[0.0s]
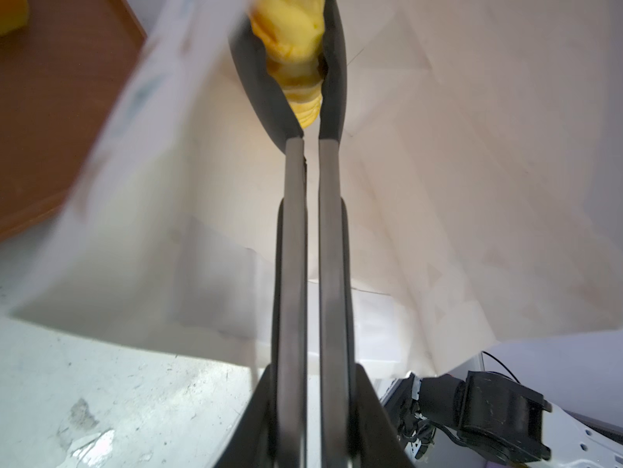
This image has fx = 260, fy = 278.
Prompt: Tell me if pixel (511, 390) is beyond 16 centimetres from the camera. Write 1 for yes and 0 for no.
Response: 1

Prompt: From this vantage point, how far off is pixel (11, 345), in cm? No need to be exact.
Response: around 14 centimetres

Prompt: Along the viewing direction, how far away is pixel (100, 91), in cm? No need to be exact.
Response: around 17 centimetres

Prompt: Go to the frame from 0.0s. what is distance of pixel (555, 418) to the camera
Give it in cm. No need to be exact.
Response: around 30 centimetres

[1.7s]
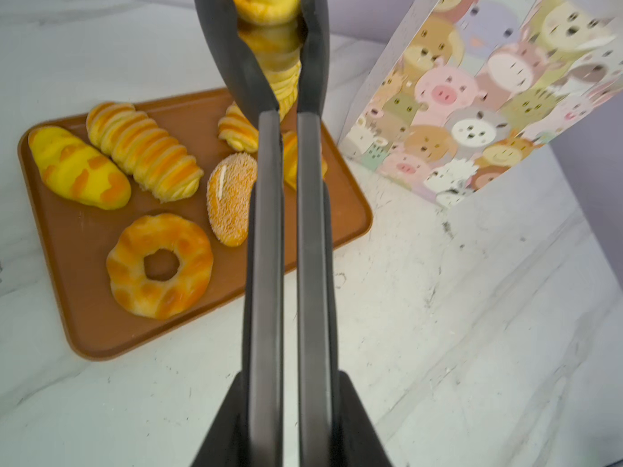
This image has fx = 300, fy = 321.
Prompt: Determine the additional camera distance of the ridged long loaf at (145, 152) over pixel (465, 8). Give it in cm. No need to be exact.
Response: around 6 centimetres

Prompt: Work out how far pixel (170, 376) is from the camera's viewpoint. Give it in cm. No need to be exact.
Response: around 31 centimetres

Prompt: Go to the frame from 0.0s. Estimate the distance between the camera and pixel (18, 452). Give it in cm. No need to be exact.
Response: around 14 centimetres

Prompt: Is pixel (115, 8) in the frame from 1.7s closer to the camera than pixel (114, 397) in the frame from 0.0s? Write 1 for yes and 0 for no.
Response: 0

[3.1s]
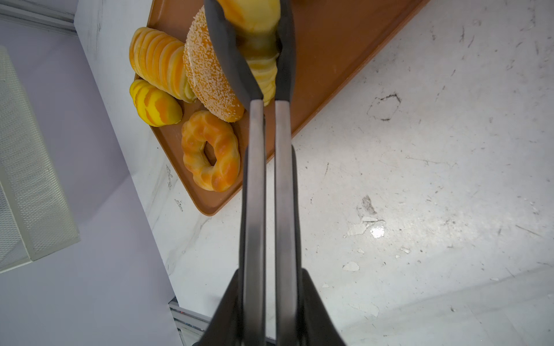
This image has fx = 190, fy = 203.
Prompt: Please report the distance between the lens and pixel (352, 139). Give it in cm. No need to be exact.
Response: around 18 centimetres

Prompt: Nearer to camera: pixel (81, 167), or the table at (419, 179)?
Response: the table at (419, 179)

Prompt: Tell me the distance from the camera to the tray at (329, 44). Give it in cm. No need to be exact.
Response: around 17 centimetres

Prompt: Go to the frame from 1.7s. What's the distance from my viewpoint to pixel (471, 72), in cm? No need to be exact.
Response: around 31 centimetres

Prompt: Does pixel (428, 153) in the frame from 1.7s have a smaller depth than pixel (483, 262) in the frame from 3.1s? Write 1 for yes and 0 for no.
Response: 0

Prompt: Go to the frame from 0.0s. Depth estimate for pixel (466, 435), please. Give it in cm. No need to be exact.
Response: around 31 centimetres

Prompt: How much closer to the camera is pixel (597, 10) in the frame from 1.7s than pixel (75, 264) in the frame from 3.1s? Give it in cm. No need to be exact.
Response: 12 centimetres

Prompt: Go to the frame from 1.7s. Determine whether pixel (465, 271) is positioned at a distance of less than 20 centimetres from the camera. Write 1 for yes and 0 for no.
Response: 0

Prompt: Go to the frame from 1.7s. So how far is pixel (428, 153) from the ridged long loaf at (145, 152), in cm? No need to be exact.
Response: around 36 centimetres

